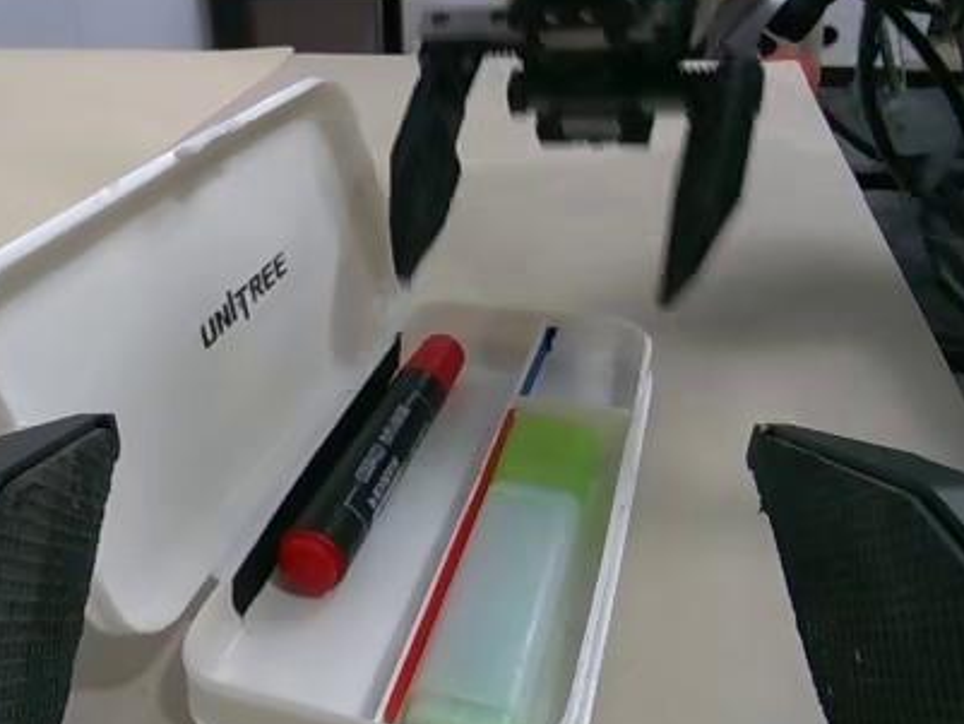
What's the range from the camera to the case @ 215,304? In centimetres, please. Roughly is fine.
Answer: 23 centimetres.
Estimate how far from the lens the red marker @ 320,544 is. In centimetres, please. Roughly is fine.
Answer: 22 centimetres.
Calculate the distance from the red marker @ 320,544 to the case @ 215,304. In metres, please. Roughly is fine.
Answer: 0.06 metres.
